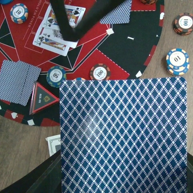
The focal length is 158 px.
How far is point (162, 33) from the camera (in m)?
0.311
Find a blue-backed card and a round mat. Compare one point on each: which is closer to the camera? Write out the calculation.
Blue-backed card: pixel (122, 128), depth ≈ 7.4 cm
Round mat: pixel (122, 52), depth ≈ 31.4 cm
Depths: 7.4 < 31.4
Answer: blue-backed card
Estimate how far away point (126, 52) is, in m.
0.313
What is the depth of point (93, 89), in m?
0.076
